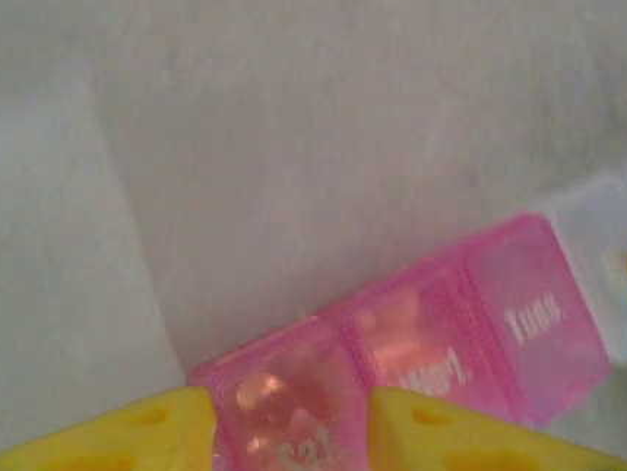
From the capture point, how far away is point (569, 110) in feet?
0.556

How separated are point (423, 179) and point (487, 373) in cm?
4.9

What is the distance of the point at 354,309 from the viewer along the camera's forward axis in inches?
4.17

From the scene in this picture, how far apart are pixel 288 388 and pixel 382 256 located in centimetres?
4.7

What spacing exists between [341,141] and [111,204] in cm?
5.4

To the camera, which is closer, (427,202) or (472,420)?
(472,420)

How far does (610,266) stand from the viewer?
0.148 m

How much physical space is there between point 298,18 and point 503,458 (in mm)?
100

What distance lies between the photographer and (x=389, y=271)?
136 millimetres

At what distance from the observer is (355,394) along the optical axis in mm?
104

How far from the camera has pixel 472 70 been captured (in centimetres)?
15.3

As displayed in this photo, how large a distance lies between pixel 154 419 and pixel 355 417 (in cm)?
3.8

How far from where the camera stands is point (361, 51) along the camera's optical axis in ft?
0.449

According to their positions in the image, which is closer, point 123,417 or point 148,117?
point 123,417

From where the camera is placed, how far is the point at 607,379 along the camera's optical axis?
0.168m

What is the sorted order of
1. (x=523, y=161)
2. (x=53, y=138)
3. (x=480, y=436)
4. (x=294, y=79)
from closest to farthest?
(x=480, y=436) < (x=53, y=138) < (x=294, y=79) < (x=523, y=161)

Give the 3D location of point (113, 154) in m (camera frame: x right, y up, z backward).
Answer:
(-0.039, 0.016, -0.108)

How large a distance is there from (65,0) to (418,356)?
96 millimetres

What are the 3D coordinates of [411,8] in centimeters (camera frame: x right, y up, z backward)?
(2.5, 5.8, -14.5)

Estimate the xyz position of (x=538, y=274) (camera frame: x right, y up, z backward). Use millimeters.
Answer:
(49, -8, -129)

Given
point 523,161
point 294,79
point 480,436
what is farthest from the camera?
point 523,161

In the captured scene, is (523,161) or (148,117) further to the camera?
(523,161)

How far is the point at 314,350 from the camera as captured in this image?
10.1cm
